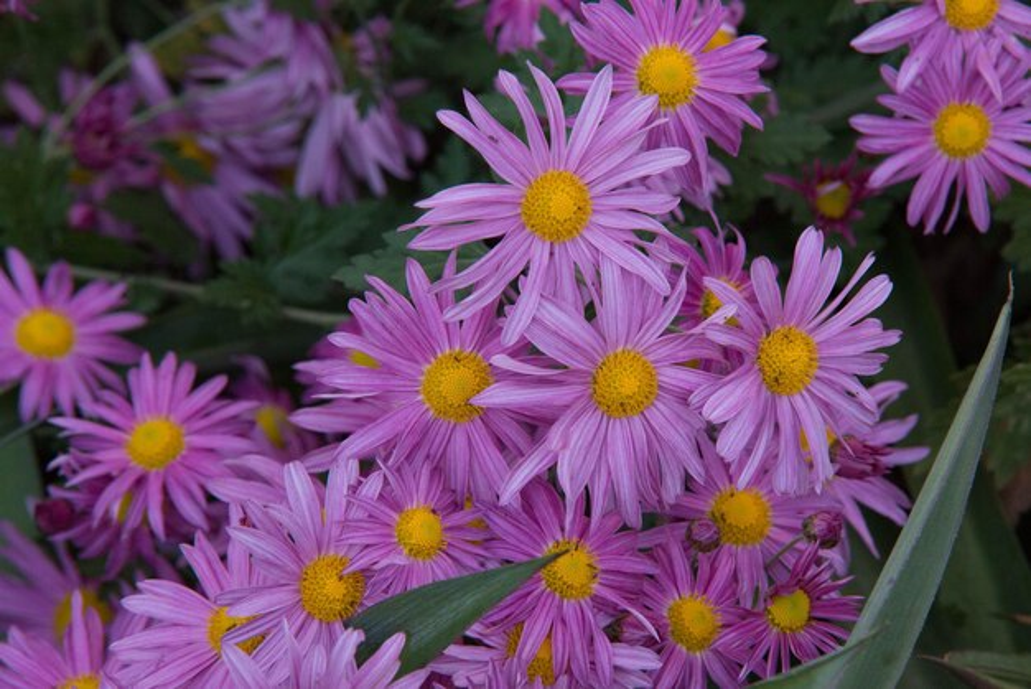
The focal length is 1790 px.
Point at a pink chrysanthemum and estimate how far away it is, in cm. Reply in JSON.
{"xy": [550, 200], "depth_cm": 36.6}
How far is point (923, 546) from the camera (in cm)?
34.9
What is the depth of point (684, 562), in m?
0.377
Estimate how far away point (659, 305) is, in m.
0.358
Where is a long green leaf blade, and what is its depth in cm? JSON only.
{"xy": [916, 546], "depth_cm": 34.6}
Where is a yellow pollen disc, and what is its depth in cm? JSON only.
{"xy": [557, 206], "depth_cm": 36.4}
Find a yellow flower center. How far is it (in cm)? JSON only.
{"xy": [455, 384], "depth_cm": 37.0}
